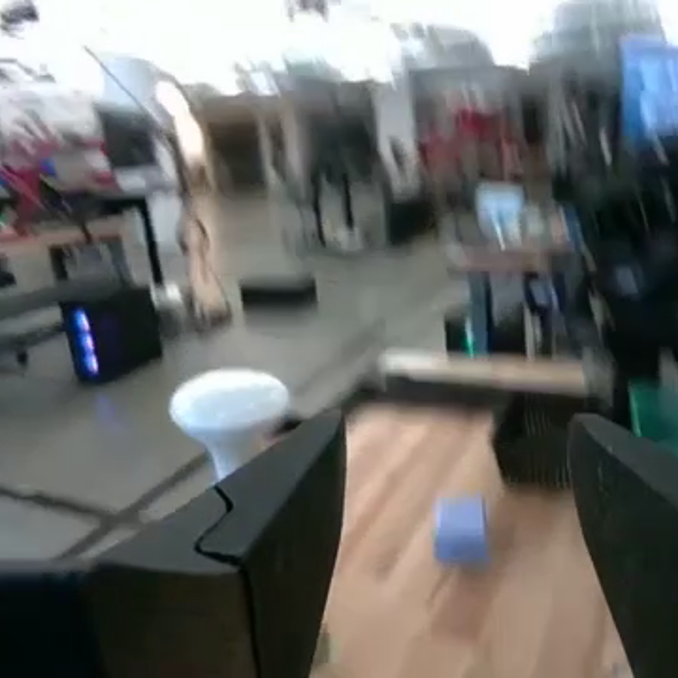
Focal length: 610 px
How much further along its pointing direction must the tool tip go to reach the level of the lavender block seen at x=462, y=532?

33.6 cm

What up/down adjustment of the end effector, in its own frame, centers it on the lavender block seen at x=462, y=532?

down: 27.2 cm

